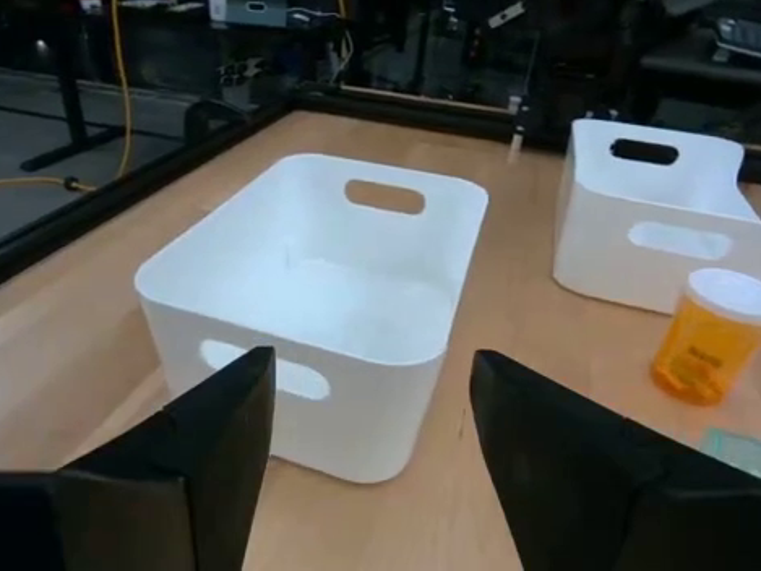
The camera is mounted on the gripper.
Q: How far into the scene is the orange bottle located at <732, 310>, counting from the camera (millimetres)? Just the number.
A: 263
Q: camera to the small white bin located at <659, 221> distance pls
I need it in millimetres. Just the number.
A: 335
Q: Measure the orange bottle located at <732, 310> for me, longest side. I need it in millimetres. Just the number.
A: 75
Q: How far do you reckon the small white bin located at <659, 221> is from the orange bottle located at <732, 310> (millimetres)? Just the number.
A: 90
